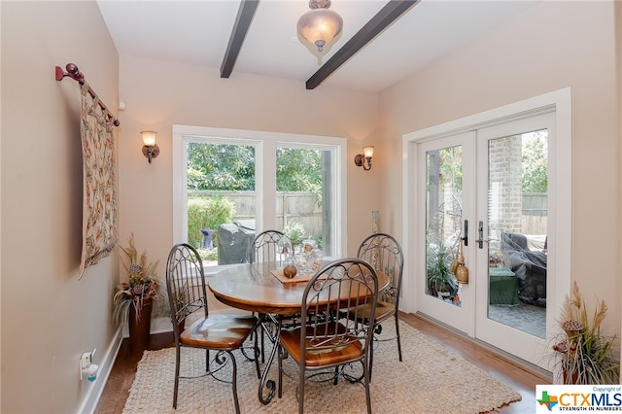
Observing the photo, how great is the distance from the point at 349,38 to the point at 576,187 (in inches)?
82.8

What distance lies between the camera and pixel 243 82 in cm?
355

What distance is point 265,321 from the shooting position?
2764 mm

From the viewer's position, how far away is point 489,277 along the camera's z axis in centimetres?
292

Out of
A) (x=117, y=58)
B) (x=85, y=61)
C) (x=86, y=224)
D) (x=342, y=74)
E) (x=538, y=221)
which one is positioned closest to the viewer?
(x=86, y=224)

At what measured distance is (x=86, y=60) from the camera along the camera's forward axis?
204 cm

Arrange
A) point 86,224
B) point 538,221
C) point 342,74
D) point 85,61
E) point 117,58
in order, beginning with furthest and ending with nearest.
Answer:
point 342,74 > point 117,58 > point 538,221 > point 85,61 > point 86,224

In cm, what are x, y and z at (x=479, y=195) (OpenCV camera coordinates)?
(161, -11, 300)

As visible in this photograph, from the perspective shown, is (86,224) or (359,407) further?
(359,407)

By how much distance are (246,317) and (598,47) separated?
9.83 ft

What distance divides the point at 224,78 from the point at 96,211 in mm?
2162

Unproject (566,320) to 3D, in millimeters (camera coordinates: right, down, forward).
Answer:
(1749, 776, 2152)

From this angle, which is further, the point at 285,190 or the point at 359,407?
the point at 285,190

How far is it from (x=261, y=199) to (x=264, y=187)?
0.15 metres

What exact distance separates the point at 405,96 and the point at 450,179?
1.14m

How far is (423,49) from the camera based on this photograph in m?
3.01

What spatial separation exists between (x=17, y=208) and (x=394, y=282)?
3443 millimetres

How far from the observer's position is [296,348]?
1.87m

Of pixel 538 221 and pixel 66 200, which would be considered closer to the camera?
pixel 66 200

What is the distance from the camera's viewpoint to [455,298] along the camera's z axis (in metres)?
3.29

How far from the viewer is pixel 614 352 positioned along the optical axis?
191cm

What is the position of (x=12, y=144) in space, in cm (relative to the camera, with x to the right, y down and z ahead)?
(-109, -23, 114)

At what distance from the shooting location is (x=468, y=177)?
3.08 meters
